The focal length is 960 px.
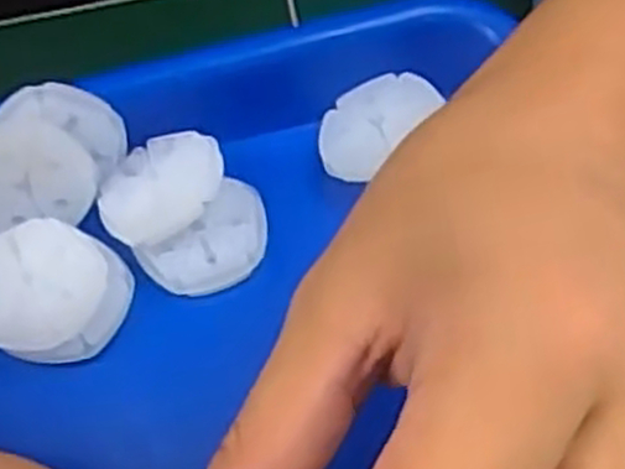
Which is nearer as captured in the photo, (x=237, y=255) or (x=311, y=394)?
(x=311, y=394)

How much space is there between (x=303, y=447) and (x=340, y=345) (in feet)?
0.067

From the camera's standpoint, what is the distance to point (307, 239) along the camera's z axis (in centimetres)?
28.7

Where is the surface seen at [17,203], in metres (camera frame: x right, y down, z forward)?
(-0.083, -0.009, 0.274)

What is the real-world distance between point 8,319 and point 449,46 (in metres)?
0.147

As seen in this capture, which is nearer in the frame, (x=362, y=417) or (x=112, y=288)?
(x=362, y=417)

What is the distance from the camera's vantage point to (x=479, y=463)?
13.6cm

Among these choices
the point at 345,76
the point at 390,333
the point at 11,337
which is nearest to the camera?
the point at 390,333

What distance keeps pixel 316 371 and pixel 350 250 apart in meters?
0.025

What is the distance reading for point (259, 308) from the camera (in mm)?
287

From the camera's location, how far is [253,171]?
293mm

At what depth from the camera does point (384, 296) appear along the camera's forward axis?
177 millimetres

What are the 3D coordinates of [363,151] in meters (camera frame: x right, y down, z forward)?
(0.015, -0.024, 0.279)

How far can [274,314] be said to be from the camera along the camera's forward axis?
0.287 meters

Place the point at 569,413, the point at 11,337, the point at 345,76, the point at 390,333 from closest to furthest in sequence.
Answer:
the point at 569,413
the point at 390,333
the point at 11,337
the point at 345,76

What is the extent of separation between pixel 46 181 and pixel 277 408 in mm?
123

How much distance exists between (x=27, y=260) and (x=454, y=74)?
0.133 m

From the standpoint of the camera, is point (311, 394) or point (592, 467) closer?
point (592, 467)

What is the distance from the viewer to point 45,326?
0.856 feet

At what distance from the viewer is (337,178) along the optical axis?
0.285 m

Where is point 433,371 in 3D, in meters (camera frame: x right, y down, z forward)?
(0.019, 0.022, 0.148)

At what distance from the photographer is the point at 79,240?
0.889 feet
